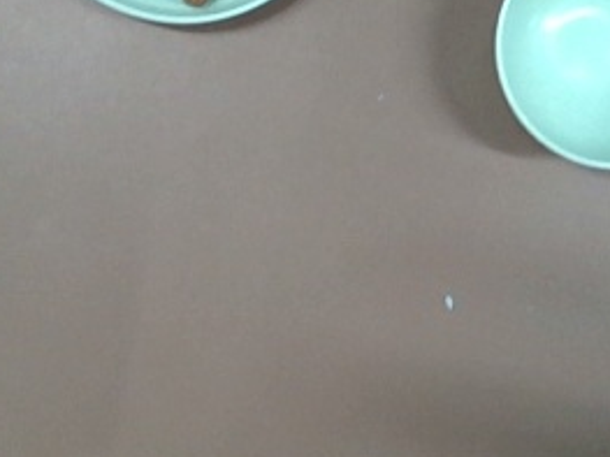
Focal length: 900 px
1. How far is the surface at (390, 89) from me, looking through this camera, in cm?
54.8
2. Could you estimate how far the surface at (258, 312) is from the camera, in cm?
56.2
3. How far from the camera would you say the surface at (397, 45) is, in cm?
54.5
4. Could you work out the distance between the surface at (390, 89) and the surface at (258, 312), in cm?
16.0
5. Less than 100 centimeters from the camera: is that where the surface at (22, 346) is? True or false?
true
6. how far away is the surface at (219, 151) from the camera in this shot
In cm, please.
55.2
